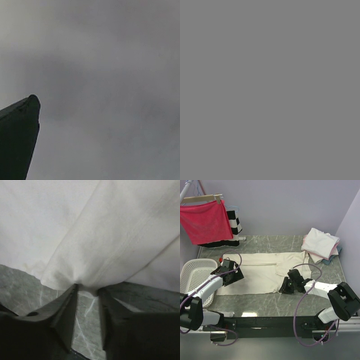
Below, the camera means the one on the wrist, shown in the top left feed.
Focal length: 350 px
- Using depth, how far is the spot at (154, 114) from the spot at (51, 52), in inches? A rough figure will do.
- About 3 in
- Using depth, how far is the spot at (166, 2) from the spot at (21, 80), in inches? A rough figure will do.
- About 3 in
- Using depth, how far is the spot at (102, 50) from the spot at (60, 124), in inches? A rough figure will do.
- About 2 in
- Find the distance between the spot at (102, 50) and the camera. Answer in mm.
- About 186 mm
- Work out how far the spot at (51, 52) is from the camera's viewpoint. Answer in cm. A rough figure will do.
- About 19 cm
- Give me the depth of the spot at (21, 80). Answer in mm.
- About 191 mm
